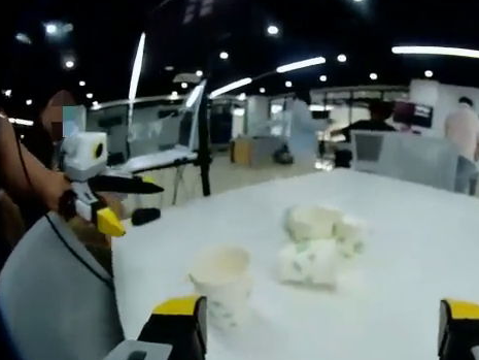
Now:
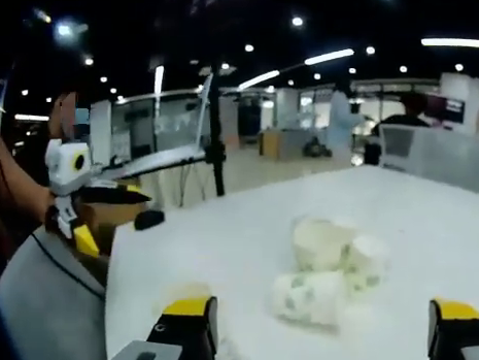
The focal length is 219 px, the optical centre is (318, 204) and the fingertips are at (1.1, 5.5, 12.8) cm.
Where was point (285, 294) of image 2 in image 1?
[291, 259]
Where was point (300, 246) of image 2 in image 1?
[300, 222]
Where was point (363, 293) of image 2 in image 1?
[351, 260]
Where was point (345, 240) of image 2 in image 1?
[334, 220]
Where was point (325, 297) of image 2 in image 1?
[324, 261]
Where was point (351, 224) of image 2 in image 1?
[338, 209]
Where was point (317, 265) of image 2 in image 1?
[314, 236]
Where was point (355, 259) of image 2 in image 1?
[343, 231]
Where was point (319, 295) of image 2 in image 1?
[319, 260]
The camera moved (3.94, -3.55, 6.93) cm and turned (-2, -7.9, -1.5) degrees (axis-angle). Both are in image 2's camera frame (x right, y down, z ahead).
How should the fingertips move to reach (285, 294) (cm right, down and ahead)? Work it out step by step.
In image 1: (291, 259)
Lens distortion: too large to triangulate
Depth ~ 22.9 cm
Right of the camera ~ -3.7 cm
Down from the camera ~ 10.0 cm
Offset = (right, down, depth) - fingertips = (-3.7, 10.0, 22.9) - (1.1, 5.5, 12.8) = (-4.8, 4.5, 10.1) cm
If I closed now, would that point be between the fingertips? no
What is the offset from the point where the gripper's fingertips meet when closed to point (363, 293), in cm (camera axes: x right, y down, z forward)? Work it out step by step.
In image 1: (351, 260)
Lens distortion: too large to triangulate
Depth ~ 26.2 cm
Right of the camera ~ 5.7 cm
Down from the camera ~ 11.4 cm
Offset = (right, down, depth) - fingertips = (5.7, 11.4, 26.2) - (1.1, 5.5, 12.8) = (4.6, 5.9, 13.4) cm
If I closed now, would that point be between the fingertips? no
